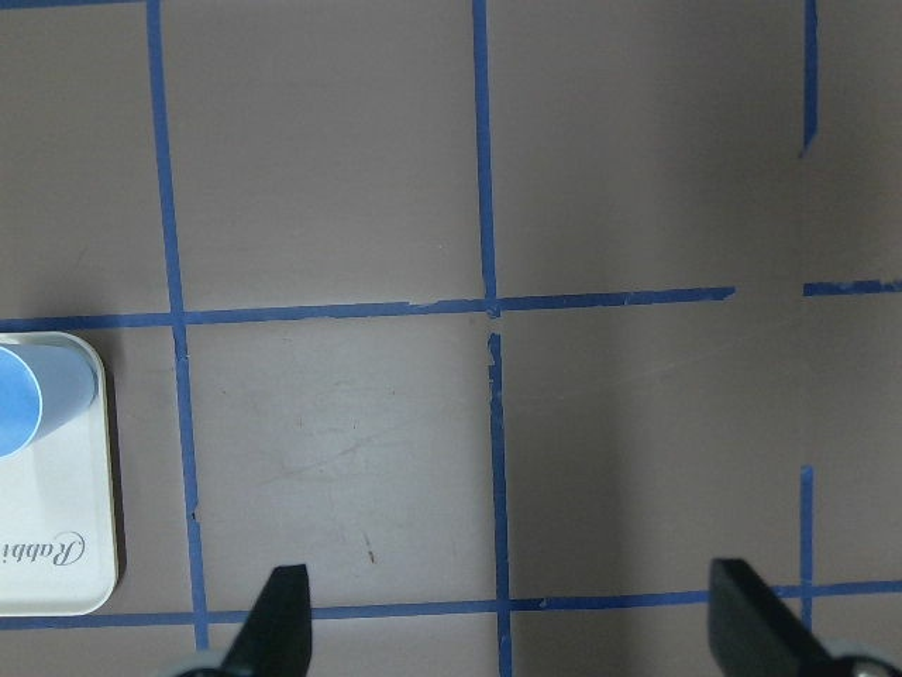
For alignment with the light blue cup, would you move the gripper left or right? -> left
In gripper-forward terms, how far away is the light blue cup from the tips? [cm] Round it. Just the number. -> 27
